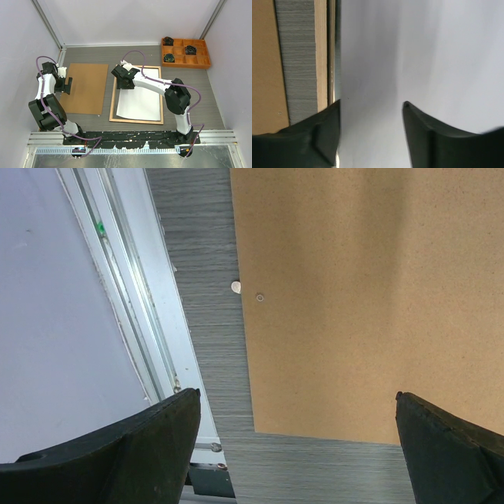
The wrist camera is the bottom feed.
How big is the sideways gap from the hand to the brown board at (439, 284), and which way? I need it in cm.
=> right: 8.2cm
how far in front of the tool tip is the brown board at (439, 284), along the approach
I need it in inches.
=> 2.9in
